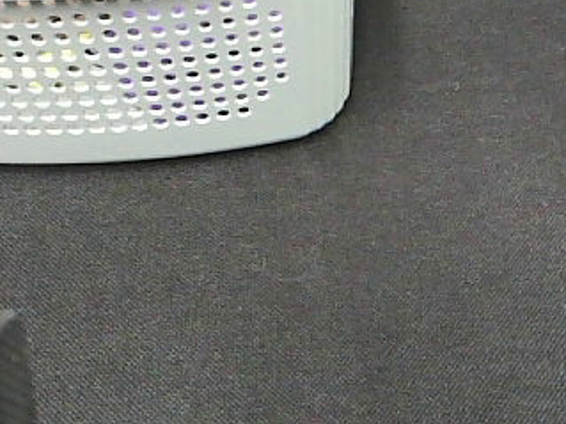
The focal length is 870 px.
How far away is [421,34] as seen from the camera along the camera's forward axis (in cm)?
48.1

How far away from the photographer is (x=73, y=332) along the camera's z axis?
39.8 cm

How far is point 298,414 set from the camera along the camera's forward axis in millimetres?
365

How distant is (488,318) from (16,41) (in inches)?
9.13

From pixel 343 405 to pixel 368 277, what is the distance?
60 millimetres

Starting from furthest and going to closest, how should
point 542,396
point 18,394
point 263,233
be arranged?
1. point 263,233
2. point 542,396
3. point 18,394

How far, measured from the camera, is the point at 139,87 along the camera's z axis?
0.399m

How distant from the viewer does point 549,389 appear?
1.180ft

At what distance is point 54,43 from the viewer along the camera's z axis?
0.373m

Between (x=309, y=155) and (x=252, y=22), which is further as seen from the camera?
(x=309, y=155)

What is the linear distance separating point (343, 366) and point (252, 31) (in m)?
0.147

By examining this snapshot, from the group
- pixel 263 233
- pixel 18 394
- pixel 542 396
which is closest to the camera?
pixel 18 394

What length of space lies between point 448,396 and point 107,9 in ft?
0.687

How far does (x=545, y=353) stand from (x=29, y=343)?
0.723 feet

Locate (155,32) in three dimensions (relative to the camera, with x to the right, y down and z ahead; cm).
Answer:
(-5.3, -7.5, 36.9)

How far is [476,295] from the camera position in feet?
1.269

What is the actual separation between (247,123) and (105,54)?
7.8 centimetres

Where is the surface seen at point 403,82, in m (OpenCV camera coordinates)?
(0.065, -0.069, 0.463)

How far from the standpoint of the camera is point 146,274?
0.411 meters

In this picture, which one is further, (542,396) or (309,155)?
(309,155)

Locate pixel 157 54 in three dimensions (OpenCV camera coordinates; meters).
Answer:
(-0.054, -0.068, 0.380)

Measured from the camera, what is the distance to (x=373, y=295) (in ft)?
1.286
